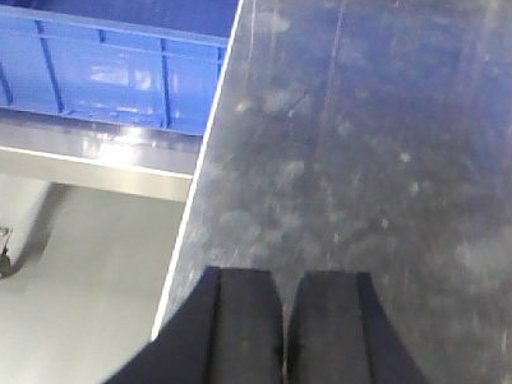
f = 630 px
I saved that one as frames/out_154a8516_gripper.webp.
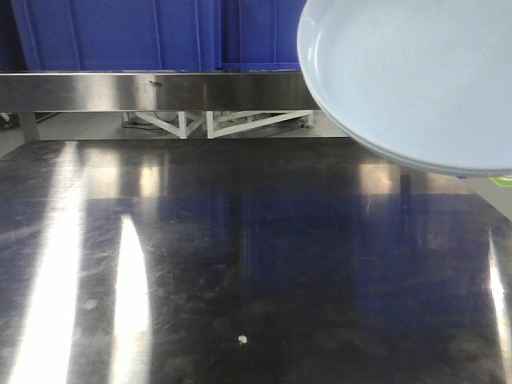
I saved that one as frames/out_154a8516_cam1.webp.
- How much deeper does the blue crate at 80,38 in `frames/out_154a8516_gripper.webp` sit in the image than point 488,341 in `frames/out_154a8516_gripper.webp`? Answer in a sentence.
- From the camera, the blue crate at 80,38 in `frames/out_154a8516_gripper.webp` is more distant than point 488,341 in `frames/out_154a8516_gripper.webp` by 17.1 inches.
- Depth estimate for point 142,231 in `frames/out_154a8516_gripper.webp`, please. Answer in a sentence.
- In camera coordinates, point 142,231 in `frames/out_154a8516_gripper.webp` has a depth of 41.9 inches.
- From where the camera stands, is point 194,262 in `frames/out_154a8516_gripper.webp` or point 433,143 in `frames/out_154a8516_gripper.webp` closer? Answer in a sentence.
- Comparing how far point 194,262 in `frames/out_154a8516_gripper.webp` and point 433,143 in `frames/out_154a8516_gripper.webp` are from the camera, the nearer is point 194,262 in `frames/out_154a8516_gripper.webp`.
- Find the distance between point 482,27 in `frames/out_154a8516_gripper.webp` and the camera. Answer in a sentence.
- The range from the camera to point 482,27 in `frames/out_154a8516_gripper.webp` is 13.0 inches.
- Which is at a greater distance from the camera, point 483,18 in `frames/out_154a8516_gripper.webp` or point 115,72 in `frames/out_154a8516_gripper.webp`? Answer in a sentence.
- Between point 115,72 in `frames/out_154a8516_gripper.webp` and point 483,18 in `frames/out_154a8516_gripper.webp`, the one that lies farther from the camera is point 115,72 in `frames/out_154a8516_gripper.webp`.
